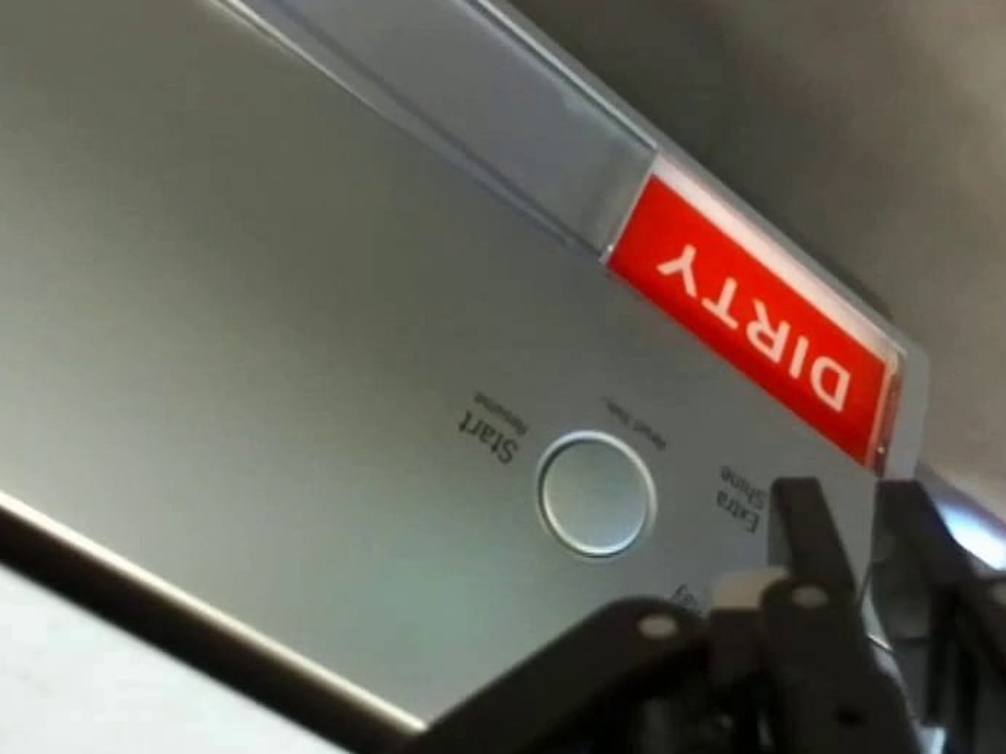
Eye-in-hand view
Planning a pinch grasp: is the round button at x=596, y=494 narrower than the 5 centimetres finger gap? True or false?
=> True.
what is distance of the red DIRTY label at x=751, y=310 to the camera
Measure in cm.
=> 24.0 centimetres.
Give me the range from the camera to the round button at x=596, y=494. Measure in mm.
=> 187 millimetres.
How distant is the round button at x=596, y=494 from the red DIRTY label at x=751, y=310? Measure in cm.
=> 7.2 centimetres.
